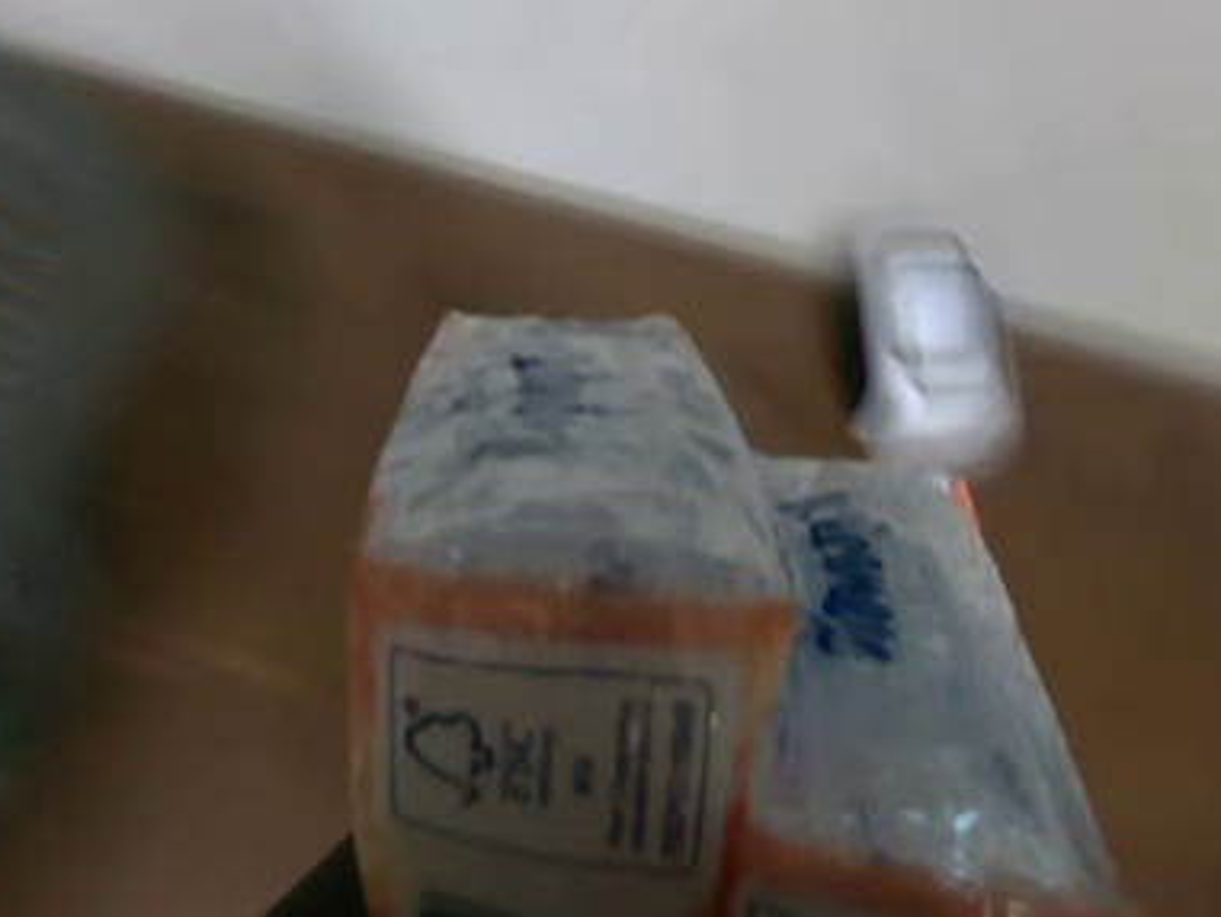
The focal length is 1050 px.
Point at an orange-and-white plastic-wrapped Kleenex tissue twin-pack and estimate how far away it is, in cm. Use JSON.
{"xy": [572, 626], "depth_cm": 5.8}
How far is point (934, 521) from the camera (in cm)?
8.5
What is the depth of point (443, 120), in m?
0.633
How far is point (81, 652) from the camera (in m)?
0.487
